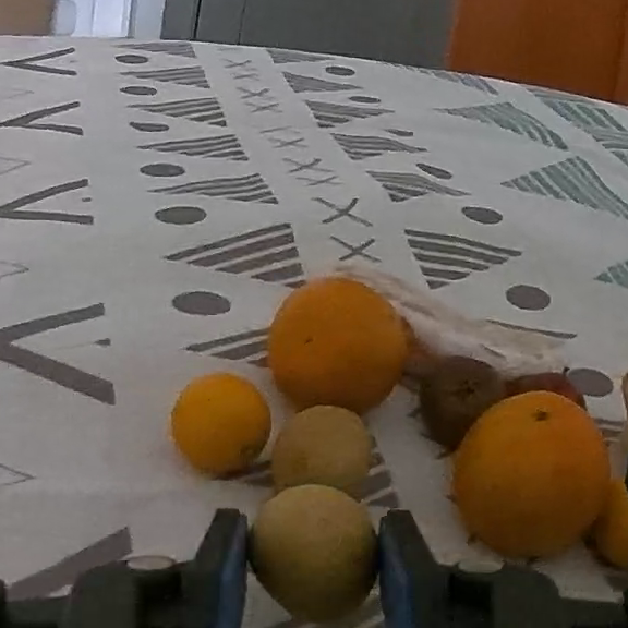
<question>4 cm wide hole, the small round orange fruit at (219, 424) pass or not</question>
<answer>Yes.</answer>
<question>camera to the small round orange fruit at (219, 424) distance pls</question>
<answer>19.5 cm.</answer>
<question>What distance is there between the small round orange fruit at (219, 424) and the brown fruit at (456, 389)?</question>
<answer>6.9 cm.</answer>
